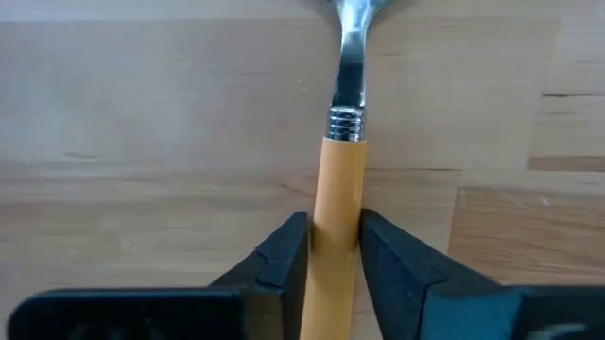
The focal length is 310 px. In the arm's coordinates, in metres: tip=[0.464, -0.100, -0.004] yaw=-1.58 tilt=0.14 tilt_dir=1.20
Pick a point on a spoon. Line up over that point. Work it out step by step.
Spoon: at (341, 170)
Where the gripper would land: (337, 223)
Gap right in the picture: about 0.001 m
Gap up in the picture: about 0.023 m
Picture right, in the arm's axes = (cos(yaw), sin(yaw)) = (cos(-1.58), sin(-1.58)) = (-0.009, -1.000)
Picture up, in the arm's axes = (-sin(yaw), cos(yaw)) = (1.000, -0.009)
Move = gap right * picture right + gap up * picture up = 0.001 * (-0.009, -1.000) + 0.023 * (1.000, -0.009) = (0.023, -0.001) m
Target = tip + move = (0.464, -0.100) + (0.023, -0.001) = (0.487, -0.101) m
Length of the move = sqrt(0.023^2 + (-0.001)^2) = 0.023 m
Lined up before the move (within 0.02 m)? 0.023 >= 0.02, so no
